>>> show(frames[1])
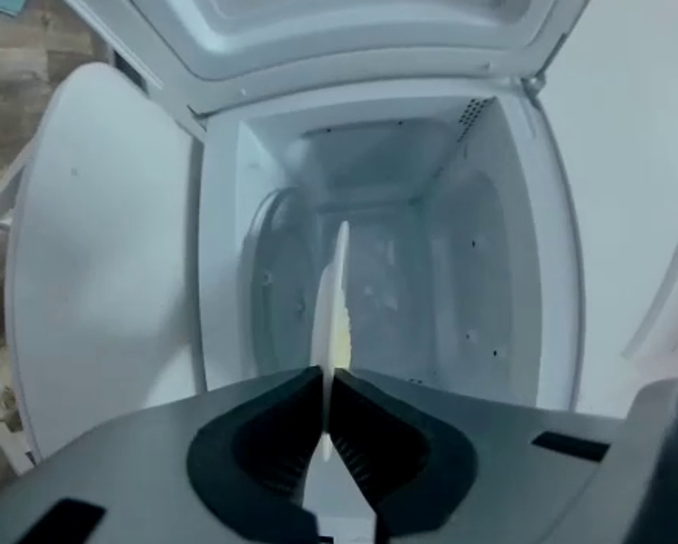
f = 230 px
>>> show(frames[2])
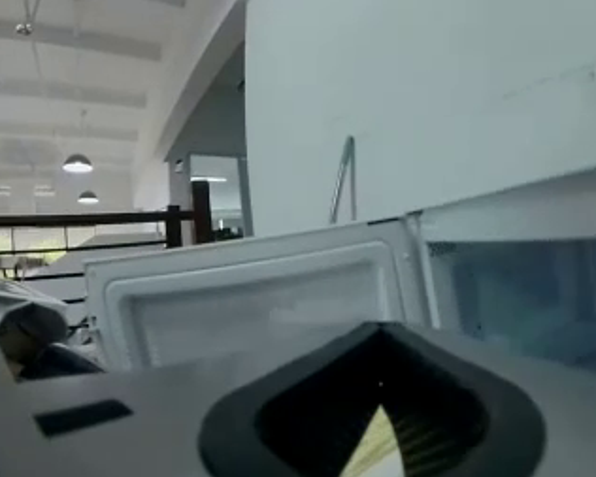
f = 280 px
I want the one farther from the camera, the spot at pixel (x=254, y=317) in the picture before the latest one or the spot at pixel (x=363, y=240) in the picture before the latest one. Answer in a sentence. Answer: Of the spot at pixel (x=254, y=317) in the picture before the latest one and the spot at pixel (x=363, y=240) in the picture before the latest one, the one sitting further away is the spot at pixel (x=363, y=240) in the picture before the latest one.
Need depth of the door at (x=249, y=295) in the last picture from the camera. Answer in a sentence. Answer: The distance between the camera and the door at (x=249, y=295) in the last picture comes out to 27.8 centimeters.
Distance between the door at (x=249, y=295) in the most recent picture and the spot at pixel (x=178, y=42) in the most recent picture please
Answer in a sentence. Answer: Going straight from the door at (x=249, y=295) in the most recent picture to the spot at pixel (x=178, y=42) in the most recent picture covers 373.2 centimeters.
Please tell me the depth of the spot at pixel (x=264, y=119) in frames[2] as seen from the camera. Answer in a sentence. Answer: Relative to the camera, the spot at pixel (x=264, y=119) in frames[2] sits at a depth of 125.1 centimeters.
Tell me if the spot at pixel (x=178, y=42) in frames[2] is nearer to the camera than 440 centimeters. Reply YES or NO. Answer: YES
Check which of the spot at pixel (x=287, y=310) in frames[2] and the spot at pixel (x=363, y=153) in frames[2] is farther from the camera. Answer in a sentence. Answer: Out of the spot at pixel (x=287, y=310) in frames[2] and the spot at pixel (x=363, y=153) in frames[2], the one further from the camera is the spot at pixel (x=363, y=153) in frames[2].
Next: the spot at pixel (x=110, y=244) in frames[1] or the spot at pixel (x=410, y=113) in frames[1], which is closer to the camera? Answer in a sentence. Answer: Of the spot at pixel (x=410, y=113) in frames[1] and the spot at pixel (x=110, y=244) in frames[1], the one nearer the lens is the spot at pixel (x=110, y=244) in frames[1].
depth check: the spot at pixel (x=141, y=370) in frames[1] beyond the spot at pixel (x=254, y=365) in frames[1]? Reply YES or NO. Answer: NO
